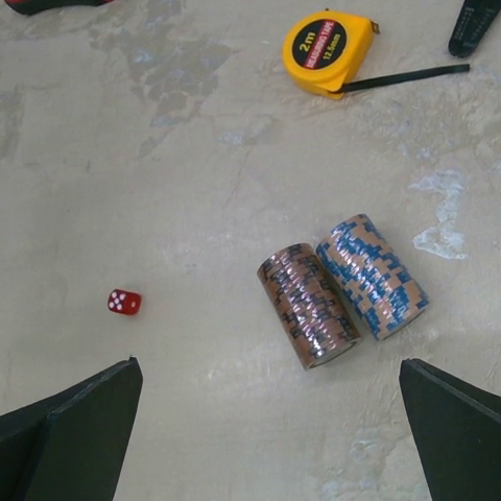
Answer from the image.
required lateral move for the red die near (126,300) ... left
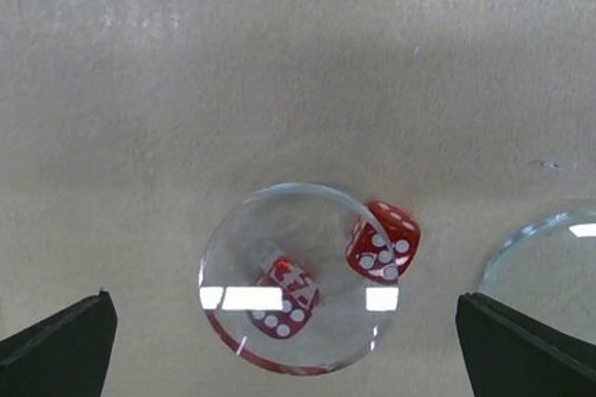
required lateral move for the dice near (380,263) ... right
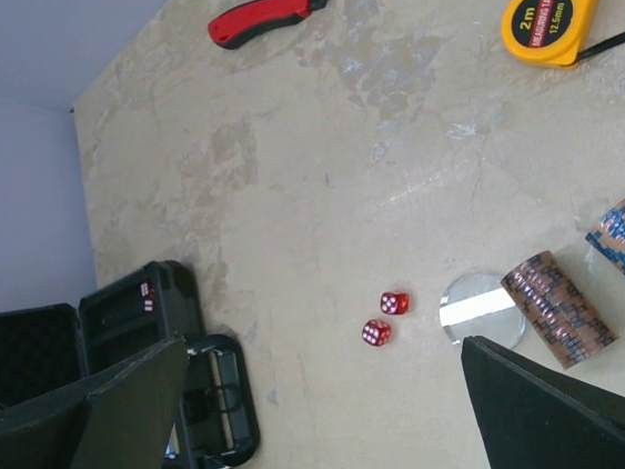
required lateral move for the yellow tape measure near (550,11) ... right
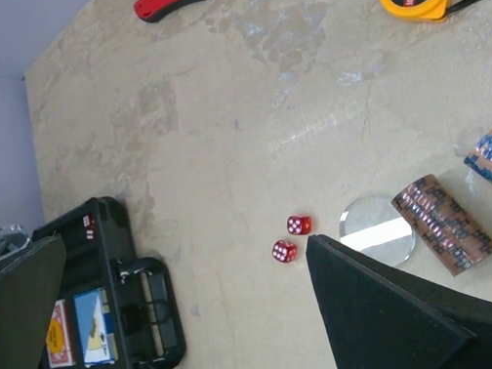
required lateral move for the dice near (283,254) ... right
